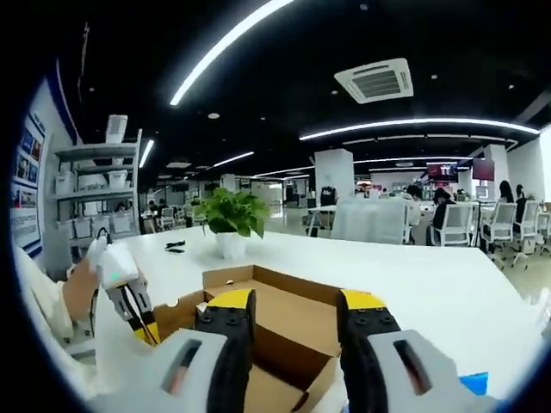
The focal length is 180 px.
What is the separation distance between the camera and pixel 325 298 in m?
0.326

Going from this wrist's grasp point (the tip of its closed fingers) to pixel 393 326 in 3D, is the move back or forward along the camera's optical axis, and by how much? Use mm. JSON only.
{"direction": "back", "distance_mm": 68}

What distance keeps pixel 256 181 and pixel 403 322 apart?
5.044 metres

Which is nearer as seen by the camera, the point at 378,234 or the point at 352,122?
the point at 378,234

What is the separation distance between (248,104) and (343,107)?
5.243ft

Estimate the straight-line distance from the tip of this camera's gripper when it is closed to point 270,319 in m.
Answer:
0.173

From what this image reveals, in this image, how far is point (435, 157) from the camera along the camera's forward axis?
152.02 inches

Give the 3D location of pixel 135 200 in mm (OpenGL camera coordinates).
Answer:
(-1860, 101, -1595)

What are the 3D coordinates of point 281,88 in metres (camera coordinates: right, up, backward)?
(-0.130, 1.751, -2.200)

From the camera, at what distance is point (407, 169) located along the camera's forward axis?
4257mm

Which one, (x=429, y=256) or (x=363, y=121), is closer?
(x=429, y=256)

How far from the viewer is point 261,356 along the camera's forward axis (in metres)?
0.233

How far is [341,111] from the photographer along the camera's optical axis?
9.202 ft

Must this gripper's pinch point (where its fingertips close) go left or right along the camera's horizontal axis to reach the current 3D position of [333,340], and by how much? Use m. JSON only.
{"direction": "right", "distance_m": 0.048}

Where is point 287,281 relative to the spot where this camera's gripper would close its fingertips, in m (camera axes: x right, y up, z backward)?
(-0.016, -0.107, -0.257)

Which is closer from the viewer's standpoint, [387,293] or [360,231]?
[387,293]

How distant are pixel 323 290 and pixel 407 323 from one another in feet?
0.711

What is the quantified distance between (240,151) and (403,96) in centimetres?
420.0

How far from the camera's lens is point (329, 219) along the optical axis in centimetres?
445.9

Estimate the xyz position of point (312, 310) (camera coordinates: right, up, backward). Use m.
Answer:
(0.042, -0.184, -0.293)

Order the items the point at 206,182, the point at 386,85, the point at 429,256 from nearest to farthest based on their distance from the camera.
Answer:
1. the point at 429,256
2. the point at 386,85
3. the point at 206,182

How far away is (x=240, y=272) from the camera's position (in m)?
0.417

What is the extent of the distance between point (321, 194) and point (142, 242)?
468.1 cm

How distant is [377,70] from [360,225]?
6.062ft

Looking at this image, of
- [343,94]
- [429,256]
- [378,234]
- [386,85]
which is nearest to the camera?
[429,256]

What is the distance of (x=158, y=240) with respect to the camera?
43.10 inches

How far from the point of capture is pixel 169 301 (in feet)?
1.256
